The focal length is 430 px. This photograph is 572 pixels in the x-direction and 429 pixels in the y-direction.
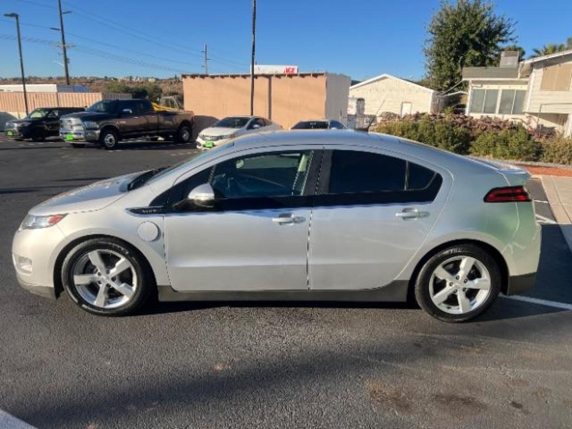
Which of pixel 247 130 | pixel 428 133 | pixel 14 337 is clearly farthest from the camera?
pixel 247 130

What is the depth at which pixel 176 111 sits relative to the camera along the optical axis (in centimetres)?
2142

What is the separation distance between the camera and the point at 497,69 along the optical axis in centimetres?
2653

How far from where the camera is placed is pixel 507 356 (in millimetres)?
3113

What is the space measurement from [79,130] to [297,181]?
54.3ft

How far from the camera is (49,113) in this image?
2158 cm

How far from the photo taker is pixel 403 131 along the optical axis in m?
15.2

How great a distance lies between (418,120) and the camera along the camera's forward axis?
16.0 m

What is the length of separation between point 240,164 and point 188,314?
1363mm

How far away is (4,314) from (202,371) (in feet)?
6.55

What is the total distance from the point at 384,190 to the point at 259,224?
1011 millimetres

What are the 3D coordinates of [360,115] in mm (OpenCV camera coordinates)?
(5238, -6905, 29844)

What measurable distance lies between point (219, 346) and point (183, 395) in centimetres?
58

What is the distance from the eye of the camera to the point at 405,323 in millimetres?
3555

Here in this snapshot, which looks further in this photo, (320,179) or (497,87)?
(497,87)

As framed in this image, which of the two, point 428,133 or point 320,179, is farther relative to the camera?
point 428,133

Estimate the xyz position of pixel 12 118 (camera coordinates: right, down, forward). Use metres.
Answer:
(-20.32, -7.15, 31.66)

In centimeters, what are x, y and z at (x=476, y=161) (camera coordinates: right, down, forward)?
(163, -45, 366)

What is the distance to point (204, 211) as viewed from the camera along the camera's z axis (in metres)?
3.33

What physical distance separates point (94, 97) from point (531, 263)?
31.1 meters

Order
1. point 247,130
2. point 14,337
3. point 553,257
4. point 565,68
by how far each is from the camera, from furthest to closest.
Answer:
point 565,68
point 247,130
point 553,257
point 14,337

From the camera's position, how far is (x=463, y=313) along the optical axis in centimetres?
349
